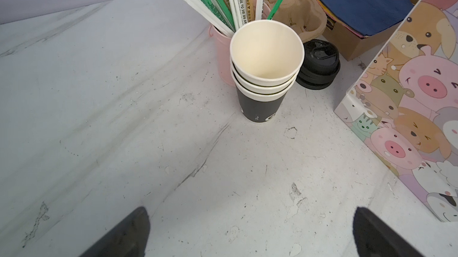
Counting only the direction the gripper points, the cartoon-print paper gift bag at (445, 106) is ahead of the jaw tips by 12.3 centimetres.
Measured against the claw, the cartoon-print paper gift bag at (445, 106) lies right.
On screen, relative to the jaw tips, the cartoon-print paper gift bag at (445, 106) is higher.
